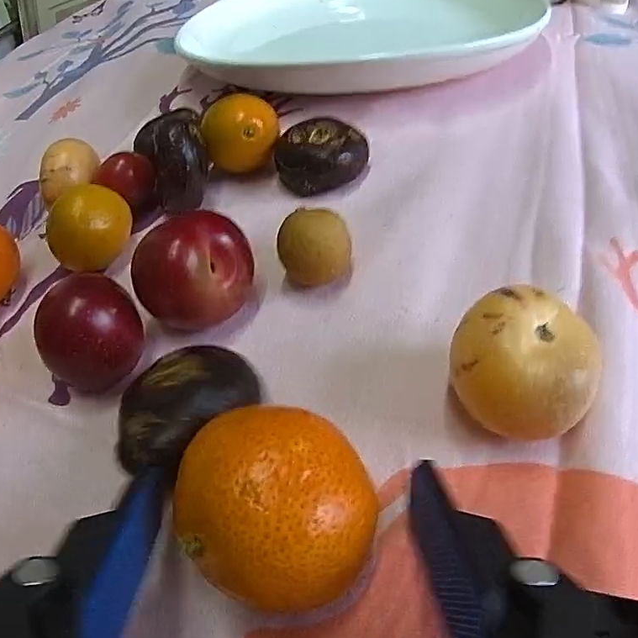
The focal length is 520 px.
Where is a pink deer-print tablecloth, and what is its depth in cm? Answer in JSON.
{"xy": [578, 205], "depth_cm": 18.0}
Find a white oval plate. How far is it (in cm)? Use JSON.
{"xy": [250, 73], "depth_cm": 24.9}
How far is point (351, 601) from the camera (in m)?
0.11
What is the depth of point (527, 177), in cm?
19.8
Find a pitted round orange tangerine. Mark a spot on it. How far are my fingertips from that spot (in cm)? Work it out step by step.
Where the fingertips would meet: at (293, 483), depth ≈ 12.9 cm
Pitted round orange tangerine: at (276, 508), depth ≈ 9.4 cm
Forward = object depth − fingertip depth = 9.4 − 12.9 = -3.5 cm
Right of the fingertips ≈ -0.4 cm
Down from the fingertips ≈ -0.5 cm
Total distance = √(forward² + right² + down²) = √((-3.5)² + (-0.4)² + (-0.5)²) = 3.6 cm
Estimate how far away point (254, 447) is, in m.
0.10
